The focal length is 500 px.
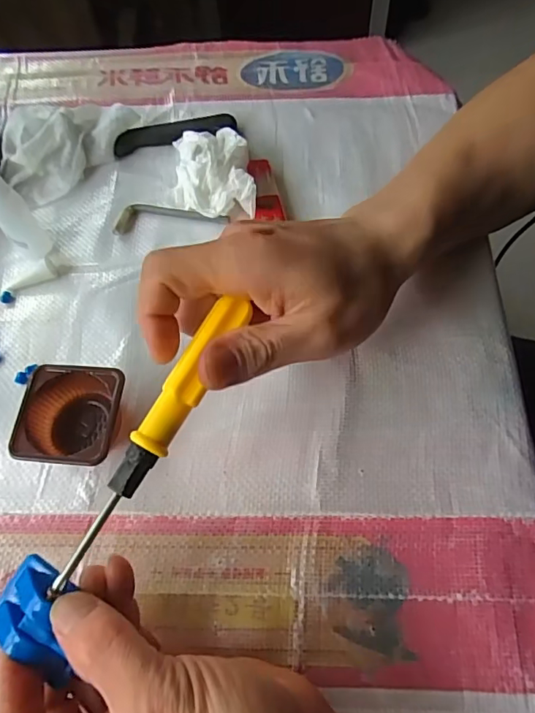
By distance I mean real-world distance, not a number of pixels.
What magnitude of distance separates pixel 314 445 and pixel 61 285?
20.1 centimetres

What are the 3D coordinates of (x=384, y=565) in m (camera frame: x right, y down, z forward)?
(0.058, 0.103, 0.245)

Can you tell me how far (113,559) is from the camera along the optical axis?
21.6 cm

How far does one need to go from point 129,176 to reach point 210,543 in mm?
276

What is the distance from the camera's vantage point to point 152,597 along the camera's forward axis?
244 millimetres

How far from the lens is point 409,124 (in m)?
0.388

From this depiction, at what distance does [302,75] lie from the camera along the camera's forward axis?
41.8cm

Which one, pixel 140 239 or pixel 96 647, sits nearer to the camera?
pixel 96 647

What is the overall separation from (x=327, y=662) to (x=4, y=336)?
10.45 inches

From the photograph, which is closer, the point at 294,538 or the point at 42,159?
the point at 294,538

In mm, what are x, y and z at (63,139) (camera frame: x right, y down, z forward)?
(-149, -158, 363)

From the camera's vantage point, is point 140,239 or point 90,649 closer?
point 90,649

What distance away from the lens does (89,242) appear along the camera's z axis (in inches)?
13.79

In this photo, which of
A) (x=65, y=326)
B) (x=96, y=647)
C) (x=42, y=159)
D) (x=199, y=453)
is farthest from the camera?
(x=42, y=159)

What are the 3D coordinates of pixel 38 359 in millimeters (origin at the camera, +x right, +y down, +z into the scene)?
(-143, 2, 311)

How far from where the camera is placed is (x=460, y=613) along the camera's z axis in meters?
0.233

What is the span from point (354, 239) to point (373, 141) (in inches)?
7.24

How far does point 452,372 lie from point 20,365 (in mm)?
262

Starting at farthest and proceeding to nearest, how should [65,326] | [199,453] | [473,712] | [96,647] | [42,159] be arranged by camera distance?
1. [42,159]
2. [65,326]
3. [199,453]
4. [473,712]
5. [96,647]

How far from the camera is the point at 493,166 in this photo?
0.944 ft

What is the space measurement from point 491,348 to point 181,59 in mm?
360

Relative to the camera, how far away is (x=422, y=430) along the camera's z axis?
0.276 meters

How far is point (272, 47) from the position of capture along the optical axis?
1.437 ft
